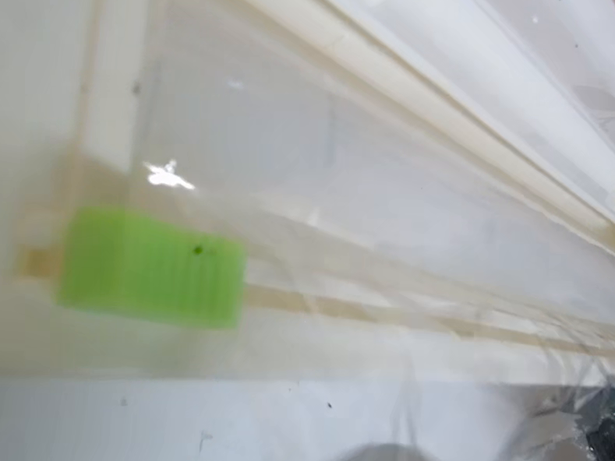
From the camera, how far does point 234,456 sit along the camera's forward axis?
16.3cm

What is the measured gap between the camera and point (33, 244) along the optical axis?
59 mm

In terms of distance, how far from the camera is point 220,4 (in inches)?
3.55

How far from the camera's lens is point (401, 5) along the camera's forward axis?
125 millimetres

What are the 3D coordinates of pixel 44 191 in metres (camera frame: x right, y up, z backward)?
(-0.030, 0.004, -0.060)

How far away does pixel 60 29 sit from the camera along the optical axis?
65mm

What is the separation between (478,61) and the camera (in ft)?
0.49

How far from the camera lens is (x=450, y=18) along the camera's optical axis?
5.40 inches

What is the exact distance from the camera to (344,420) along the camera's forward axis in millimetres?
200

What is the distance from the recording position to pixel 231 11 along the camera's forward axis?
3.62 inches
